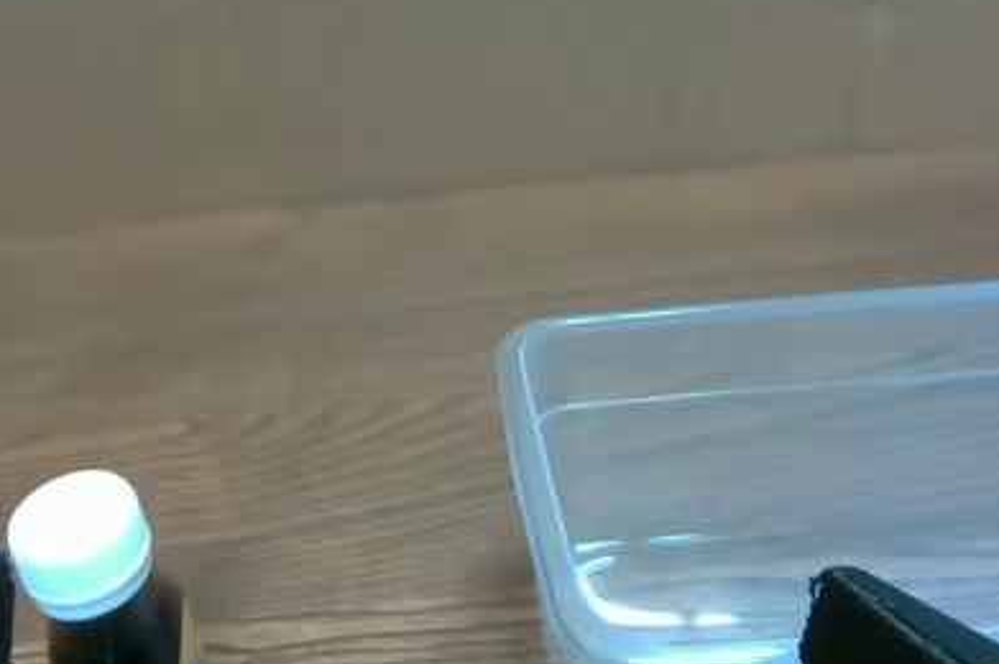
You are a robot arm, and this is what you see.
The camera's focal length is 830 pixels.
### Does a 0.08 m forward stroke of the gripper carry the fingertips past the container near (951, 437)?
No

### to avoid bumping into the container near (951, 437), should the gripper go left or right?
left

